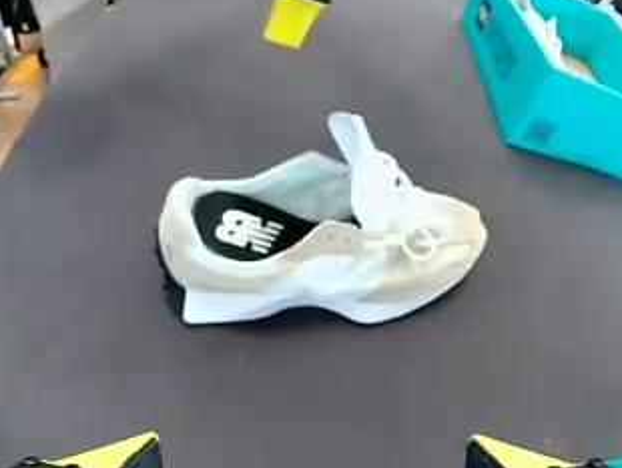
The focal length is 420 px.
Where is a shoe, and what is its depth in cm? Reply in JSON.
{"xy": [320, 231], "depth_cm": 27.6}
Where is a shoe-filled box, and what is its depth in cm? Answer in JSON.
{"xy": [596, 107], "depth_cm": 41.4}
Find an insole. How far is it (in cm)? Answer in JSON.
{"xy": [243, 227], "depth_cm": 31.7}
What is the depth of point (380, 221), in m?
0.295
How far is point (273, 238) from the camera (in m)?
0.328
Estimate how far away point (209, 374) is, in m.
0.338
